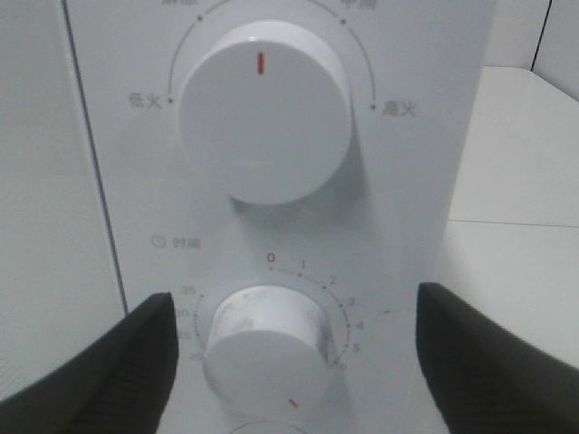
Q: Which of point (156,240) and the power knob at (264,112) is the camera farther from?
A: point (156,240)
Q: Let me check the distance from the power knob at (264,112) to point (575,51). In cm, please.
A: 85.4 centimeters
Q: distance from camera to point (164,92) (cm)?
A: 10.9 centimeters
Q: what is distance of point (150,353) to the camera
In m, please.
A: 0.100 meters
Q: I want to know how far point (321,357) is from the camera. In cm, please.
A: 12.5 centimeters
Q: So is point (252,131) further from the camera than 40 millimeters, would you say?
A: yes
